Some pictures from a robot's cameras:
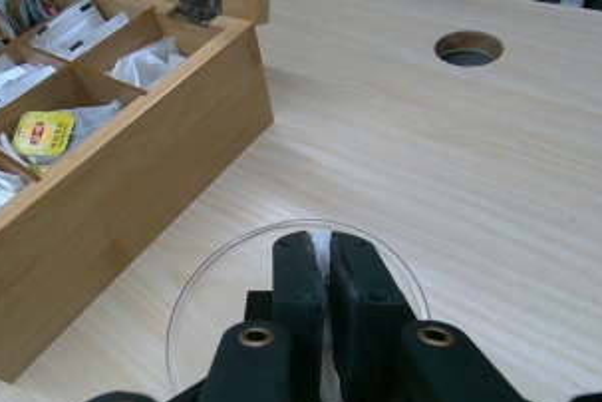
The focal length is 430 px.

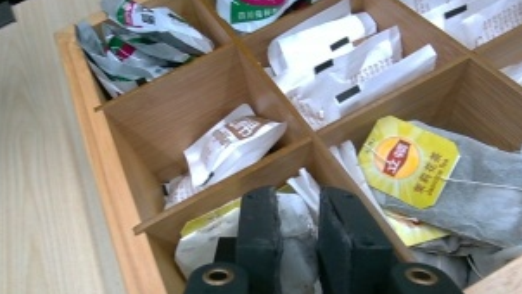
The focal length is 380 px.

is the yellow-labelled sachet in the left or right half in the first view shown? left
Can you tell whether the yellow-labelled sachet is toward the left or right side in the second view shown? right
